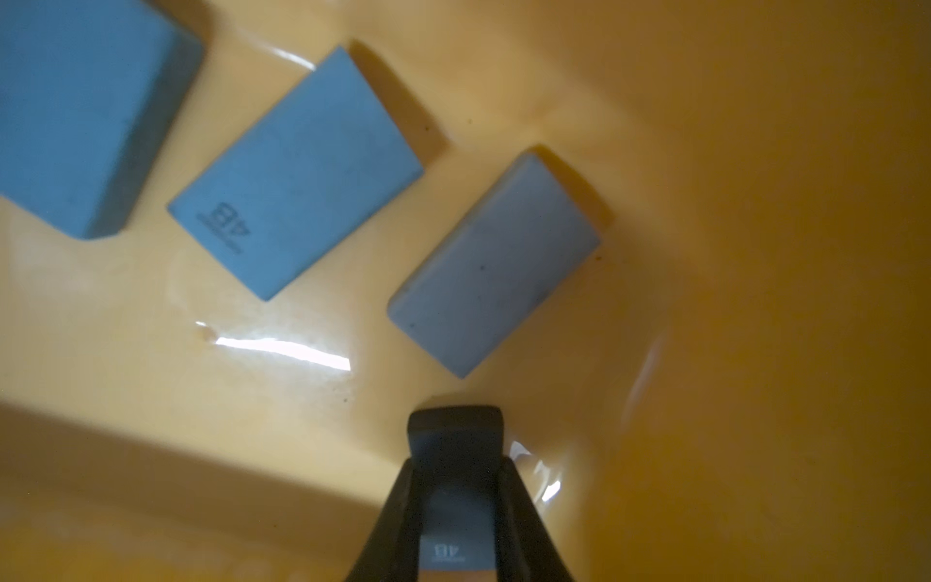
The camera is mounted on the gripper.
> Need the left-right offset of the dark grey eraser at x=457, y=534 wrt the fingertips. I need it in cm. Return JSON. Positive means right.
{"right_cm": -0.1}
> Tell me the distance from the viewpoint to the dark grey eraser at x=457, y=534. I need it in cm. Return JSON.
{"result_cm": 9.0}
